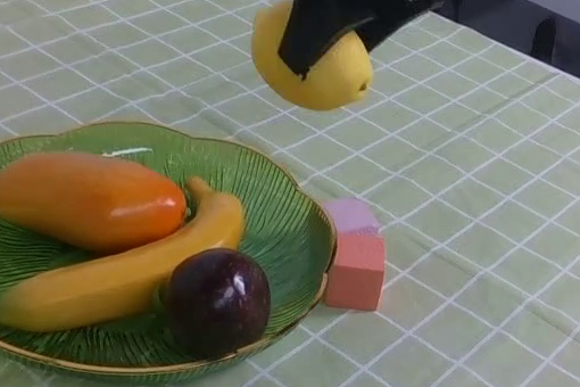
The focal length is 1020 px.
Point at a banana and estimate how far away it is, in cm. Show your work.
Pixel: (94, 291)
Endpoints: (25, 330), (238, 200)
Apparent size = sqrt((238 - 25)^2 + (330 - 200)^2) = 250 px
Real size: about 15.2 cm
Distance = focal length * real size / apparent size = 1020 * 15.2 / 250 = 62.0 cm
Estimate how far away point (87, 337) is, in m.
0.586
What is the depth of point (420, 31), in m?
0.988
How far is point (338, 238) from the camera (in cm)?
64.9
